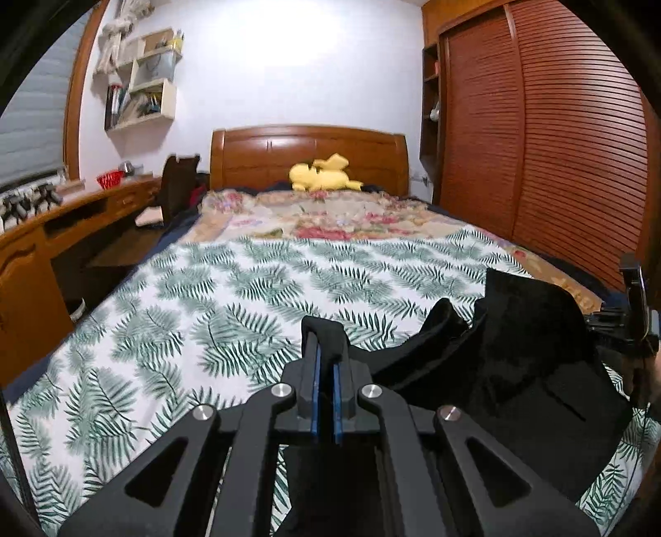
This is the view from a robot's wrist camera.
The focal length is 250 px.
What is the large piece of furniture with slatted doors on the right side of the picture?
It is a reddish-brown wooden wardrobe.

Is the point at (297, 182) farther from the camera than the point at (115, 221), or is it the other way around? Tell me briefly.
The point at (297, 182), by depth.

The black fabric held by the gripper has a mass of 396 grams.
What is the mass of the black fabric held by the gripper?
396 grams

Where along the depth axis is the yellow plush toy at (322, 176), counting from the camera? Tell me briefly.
It's about 60.7 inches away.

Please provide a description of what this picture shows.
The picture shows a bedroom in which a gripper holds a piece of black fabric over a bed with a leaf-patterned cover, with a wooden desk to the left and a wooden wardrobe to the right.

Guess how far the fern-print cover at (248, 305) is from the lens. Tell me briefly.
About 18.7 inches from the camera.

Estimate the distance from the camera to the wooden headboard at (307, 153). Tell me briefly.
About 63.9 inches from the camera.

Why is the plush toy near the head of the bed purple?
The plush toy near the head of the bed is not purple; it is yellow.

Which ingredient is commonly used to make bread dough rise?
Yeast

